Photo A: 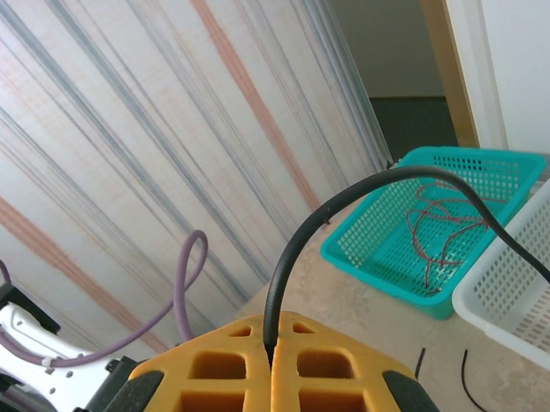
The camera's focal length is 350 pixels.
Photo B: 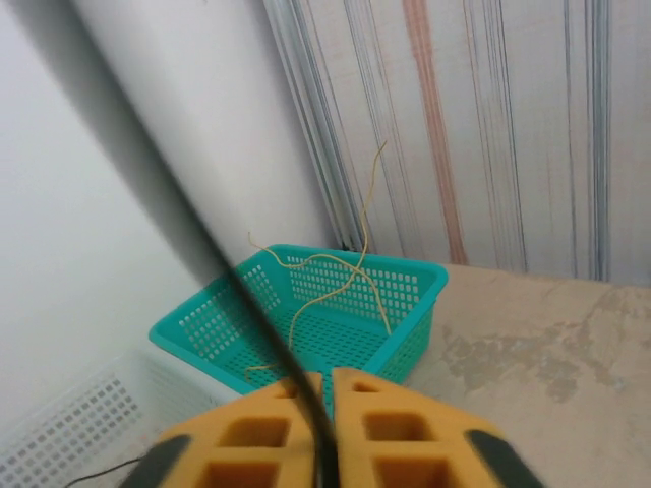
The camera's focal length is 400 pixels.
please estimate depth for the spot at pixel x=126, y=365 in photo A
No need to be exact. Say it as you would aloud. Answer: Three hundred thirty-three millimetres.
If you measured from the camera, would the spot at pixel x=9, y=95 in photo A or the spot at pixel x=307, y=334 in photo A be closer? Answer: The spot at pixel x=307, y=334 in photo A.
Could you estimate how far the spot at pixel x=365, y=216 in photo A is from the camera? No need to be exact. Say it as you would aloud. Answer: Seven hundred twenty-five millimetres.
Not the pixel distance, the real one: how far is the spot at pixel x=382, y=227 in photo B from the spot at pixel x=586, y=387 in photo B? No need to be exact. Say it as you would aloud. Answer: Four hundred ninety-one millimetres.
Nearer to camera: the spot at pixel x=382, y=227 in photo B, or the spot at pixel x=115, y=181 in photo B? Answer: The spot at pixel x=115, y=181 in photo B.
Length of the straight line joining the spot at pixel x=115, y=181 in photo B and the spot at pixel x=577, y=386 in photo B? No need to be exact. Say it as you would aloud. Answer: Six hundred fifty-five millimetres.
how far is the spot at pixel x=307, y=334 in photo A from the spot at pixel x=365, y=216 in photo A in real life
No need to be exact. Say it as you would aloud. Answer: Six hundred seventy-one millimetres.
